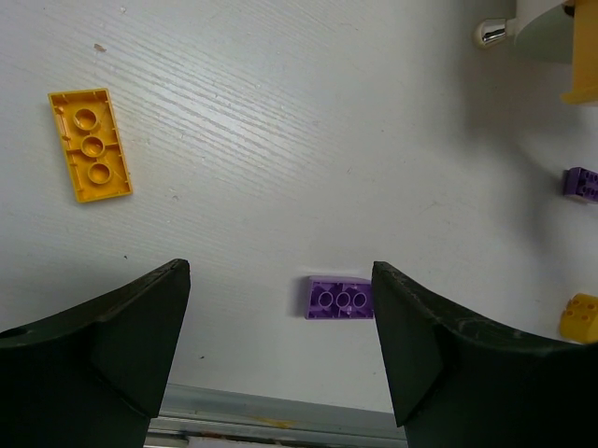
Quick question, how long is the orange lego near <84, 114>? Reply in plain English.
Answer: around 6.4 cm
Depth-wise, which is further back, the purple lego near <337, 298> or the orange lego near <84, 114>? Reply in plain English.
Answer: the purple lego
